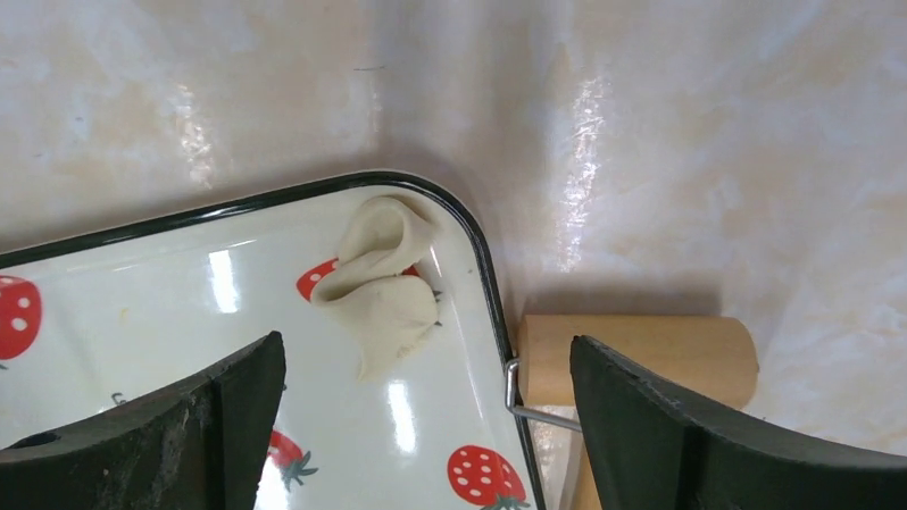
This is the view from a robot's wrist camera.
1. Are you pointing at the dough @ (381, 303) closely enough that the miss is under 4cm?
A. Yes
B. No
B. No
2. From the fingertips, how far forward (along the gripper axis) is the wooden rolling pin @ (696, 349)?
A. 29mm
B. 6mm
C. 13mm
A. 29mm
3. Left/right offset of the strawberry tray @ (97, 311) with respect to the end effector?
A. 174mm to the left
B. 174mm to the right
A. 174mm to the left
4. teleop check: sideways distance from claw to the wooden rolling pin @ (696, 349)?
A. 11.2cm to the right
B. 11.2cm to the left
A. 11.2cm to the right
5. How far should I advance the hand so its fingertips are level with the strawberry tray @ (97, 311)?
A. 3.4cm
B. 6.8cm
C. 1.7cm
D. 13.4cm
B. 6.8cm
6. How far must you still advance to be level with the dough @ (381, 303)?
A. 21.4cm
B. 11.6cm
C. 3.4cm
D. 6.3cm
D. 6.3cm
